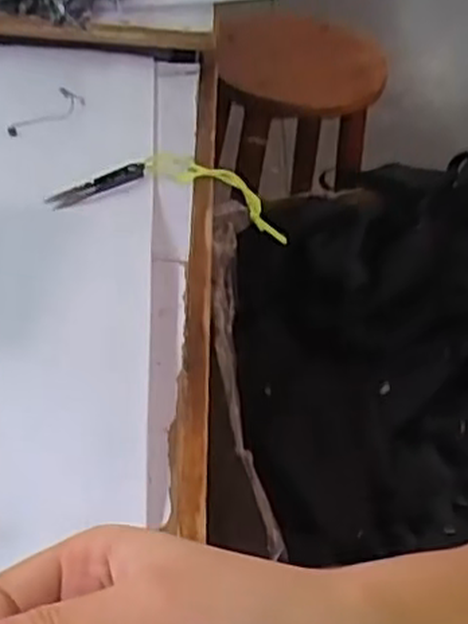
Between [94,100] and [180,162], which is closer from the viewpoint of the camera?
[180,162]

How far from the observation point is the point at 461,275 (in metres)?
0.948

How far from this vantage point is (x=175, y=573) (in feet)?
0.740

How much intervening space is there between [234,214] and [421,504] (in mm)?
409

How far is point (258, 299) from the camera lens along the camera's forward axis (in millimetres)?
945

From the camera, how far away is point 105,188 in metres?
0.704

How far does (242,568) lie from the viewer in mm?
245

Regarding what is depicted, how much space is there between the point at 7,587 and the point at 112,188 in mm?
507

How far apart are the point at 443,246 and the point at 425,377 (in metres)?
0.151

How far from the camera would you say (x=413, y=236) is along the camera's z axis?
37.96 inches

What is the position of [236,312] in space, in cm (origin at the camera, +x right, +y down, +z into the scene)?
(0.1, 0.3, 92.8)

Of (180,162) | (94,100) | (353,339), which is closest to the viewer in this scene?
(180,162)

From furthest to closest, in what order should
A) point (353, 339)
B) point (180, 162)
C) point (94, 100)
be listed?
point (353, 339)
point (94, 100)
point (180, 162)

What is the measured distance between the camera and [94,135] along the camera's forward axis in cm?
85.2

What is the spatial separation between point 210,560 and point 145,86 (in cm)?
71.5

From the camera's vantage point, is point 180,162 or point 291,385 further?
point 291,385

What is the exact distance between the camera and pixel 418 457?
89.3 cm

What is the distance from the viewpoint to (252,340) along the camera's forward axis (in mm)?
932

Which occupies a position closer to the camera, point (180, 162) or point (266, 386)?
point (180, 162)

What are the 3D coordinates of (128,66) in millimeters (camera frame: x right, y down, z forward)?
(-112, -249, 879)

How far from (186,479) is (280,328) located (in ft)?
1.517

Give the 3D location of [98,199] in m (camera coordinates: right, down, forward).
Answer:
(-0.114, -0.091, 0.684)

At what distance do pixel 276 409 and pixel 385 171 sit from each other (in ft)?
1.290
